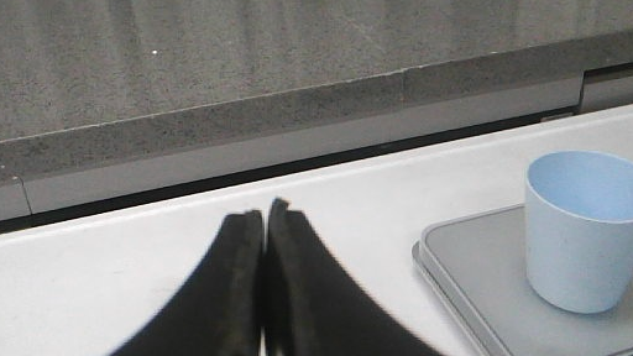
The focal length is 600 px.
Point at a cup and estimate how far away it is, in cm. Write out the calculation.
Pixel: (590, 199)
Endpoints: (591, 151), (591, 312)
Size in the image = 312 - 151 = 161 px
Physical size ≈ 10.0 cm
Depth = focal length × physical size / size in the image = 600 × 10.0 / 161 = 37.3 cm
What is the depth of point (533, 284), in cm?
40.4
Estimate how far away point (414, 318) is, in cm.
44.3
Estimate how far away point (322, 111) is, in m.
0.59
